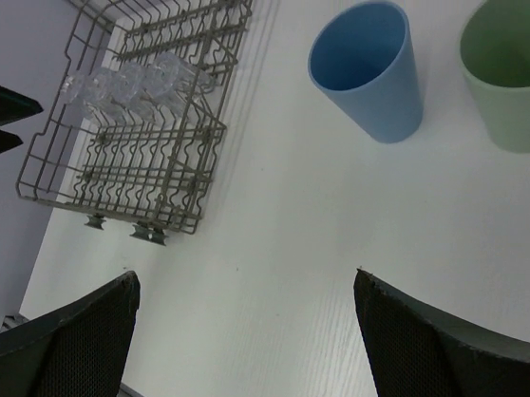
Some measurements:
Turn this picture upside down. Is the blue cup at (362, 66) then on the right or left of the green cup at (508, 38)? right
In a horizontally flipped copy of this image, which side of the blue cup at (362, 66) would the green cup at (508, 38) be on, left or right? left
